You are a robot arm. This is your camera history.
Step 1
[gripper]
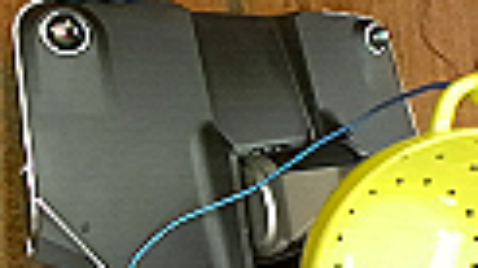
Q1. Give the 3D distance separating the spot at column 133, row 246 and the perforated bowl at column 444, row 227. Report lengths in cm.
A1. roughly 34 centimeters

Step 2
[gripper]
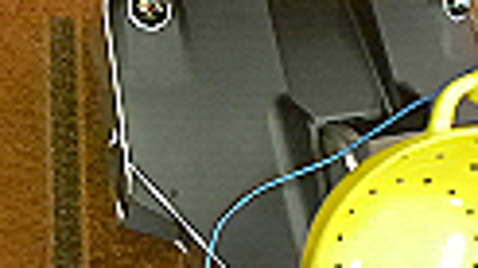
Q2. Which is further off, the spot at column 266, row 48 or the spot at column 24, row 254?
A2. the spot at column 24, row 254

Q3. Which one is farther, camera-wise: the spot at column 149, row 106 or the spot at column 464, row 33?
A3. the spot at column 464, row 33

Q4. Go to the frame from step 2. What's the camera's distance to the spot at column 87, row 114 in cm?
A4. roughly 68 centimeters

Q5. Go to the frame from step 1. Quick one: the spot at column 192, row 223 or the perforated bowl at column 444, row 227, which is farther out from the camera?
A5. the spot at column 192, row 223

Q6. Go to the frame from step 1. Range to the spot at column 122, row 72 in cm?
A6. roughly 45 centimeters

